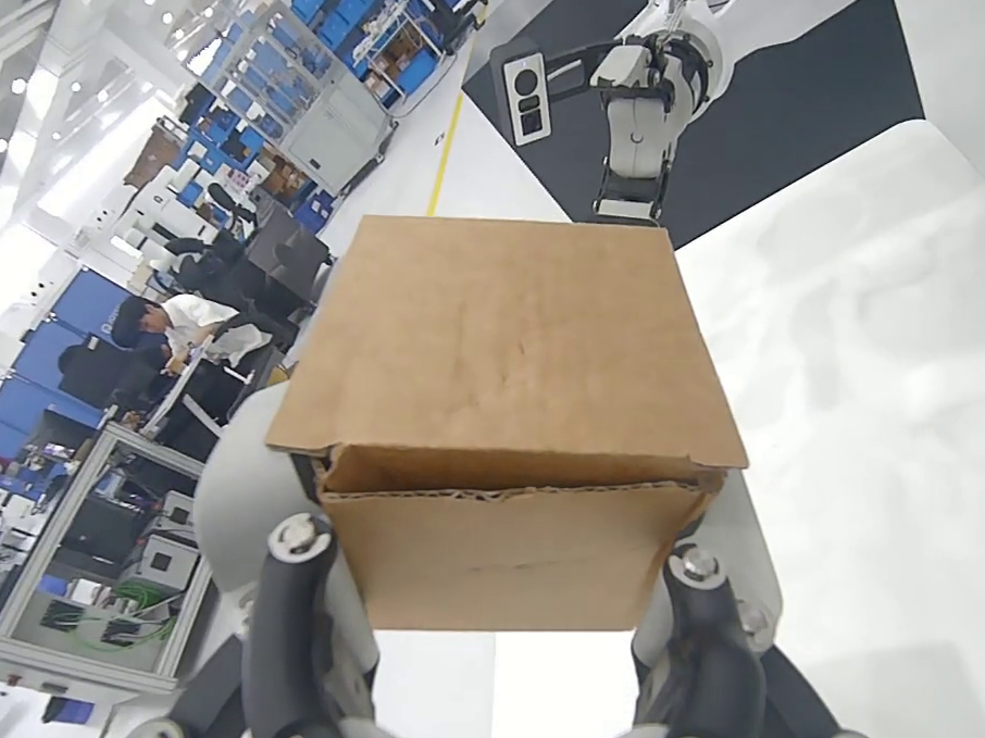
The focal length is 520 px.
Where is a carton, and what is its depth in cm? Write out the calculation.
Location: (499, 395)
Opposite edges: (273, 421), (737, 430)
Size in pixels = √((737 - 273)² + (430 - 421)²) = 464 px
Physical size ≈ 8.7 cm
Depth = focal length × physical size / size in pixels = 520 × 8.7 / 464 = 9.8 cm
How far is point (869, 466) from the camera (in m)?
0.419
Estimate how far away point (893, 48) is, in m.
0.927
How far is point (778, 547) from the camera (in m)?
0.441
